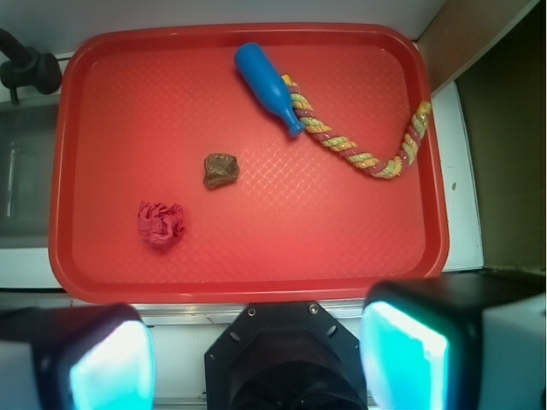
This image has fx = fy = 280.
True or false: the red paper at pixel x=161, y=224 is not larger than the orange-red tray at pixel x=342, y=231 in real life? -> True
If a curtain were drawn across the photo starting from the right edge, would the red paper at pixel x=161, y=224 be hidden before the centre is? -> No
Scanned at equal distance, which of the red paper at pixel x=161, y=224 or the orange-red tray at pixel x=342, y=231 would fill fewer pixels of a time-of-flight sensor's image? -> The red paper
